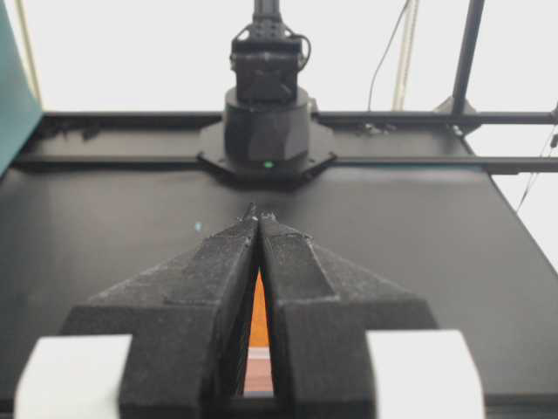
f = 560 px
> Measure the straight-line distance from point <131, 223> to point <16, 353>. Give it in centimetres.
It comes to 57.8 cm.
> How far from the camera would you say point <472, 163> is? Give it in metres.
I'd say 0.791 m.
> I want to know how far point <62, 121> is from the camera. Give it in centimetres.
91.3 cm or so.
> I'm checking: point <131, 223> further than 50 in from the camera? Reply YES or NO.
NO
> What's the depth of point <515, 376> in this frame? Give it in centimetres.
Somewhere near 8.9 cm.
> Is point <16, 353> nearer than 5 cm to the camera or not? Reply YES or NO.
NO
